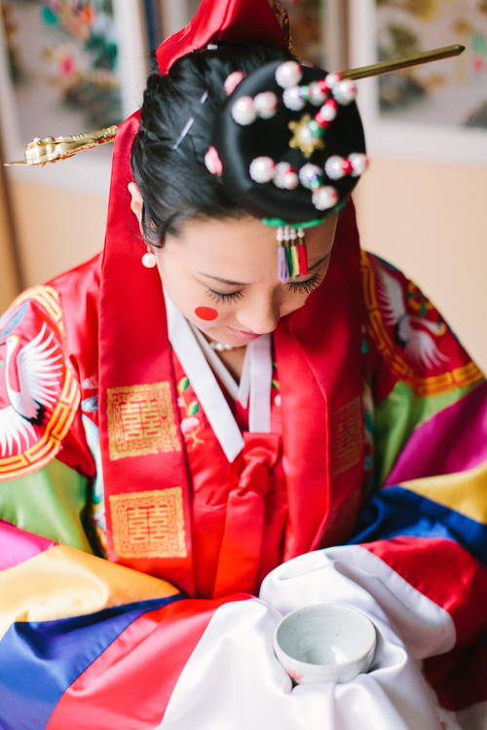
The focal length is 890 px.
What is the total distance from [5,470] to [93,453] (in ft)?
0.39

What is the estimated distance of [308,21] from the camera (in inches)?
104

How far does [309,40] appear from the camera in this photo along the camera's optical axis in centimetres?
267

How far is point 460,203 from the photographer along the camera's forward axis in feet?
8.13

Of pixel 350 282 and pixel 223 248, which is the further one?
pixel 350 282

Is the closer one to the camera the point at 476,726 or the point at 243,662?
the point at 243,662

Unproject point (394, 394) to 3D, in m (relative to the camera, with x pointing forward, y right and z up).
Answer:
(1.32, 0.23, -0.04)

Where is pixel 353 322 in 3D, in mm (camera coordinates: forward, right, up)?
(1239, 153, 59)

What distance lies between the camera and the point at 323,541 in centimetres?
123

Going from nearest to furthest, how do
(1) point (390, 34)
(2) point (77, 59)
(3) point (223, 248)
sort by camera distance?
(3) point (223, 248), (1) point (390, 34), (2) point (77, 59)

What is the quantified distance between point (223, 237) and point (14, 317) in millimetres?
415

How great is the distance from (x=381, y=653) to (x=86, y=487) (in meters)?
0.46

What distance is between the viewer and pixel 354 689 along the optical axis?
0.94 m

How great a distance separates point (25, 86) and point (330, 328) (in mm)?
2376

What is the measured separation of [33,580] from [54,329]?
33 cm

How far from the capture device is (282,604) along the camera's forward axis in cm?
112

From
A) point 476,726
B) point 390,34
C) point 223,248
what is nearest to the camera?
point 223,248

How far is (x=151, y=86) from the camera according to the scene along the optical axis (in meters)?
1.03

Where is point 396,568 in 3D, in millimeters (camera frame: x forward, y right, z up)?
(1163, 201, -268)

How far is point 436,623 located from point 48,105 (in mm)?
2576

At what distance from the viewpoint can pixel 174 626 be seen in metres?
1.08

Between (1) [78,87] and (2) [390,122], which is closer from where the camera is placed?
(2) [390,122]

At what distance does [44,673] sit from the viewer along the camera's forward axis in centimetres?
106
